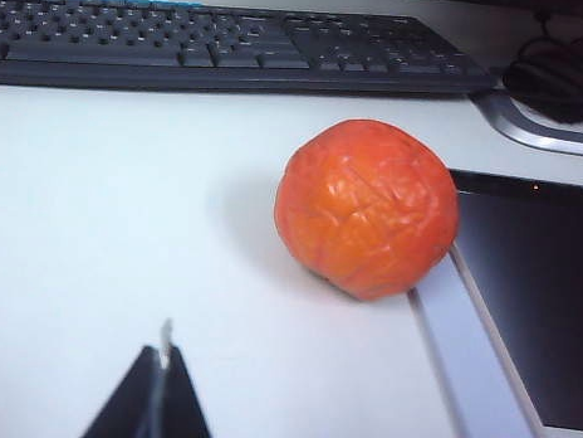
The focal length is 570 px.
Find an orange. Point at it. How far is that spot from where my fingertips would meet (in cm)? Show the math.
Where the fingertips would meet: pixel (163, 366), depth: about 9.5 cm
Orange: pixel (366, 199), depth: about 21.8 cm
Forward = object depth - fingertip depth = 21.8 - 9.5 = 12.3 cm
Right of the fingertips: about 6.5 cm
Down from the fingertips: about -1.4 cm
Total distance = sqrt(forward^2 + right^2 + down^2) = sqrt(12.3^2 + 6.5^2 + (-1.4)^2) = 14.0 cm
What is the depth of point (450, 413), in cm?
21.1
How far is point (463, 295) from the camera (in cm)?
26.2
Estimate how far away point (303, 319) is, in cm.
23.9
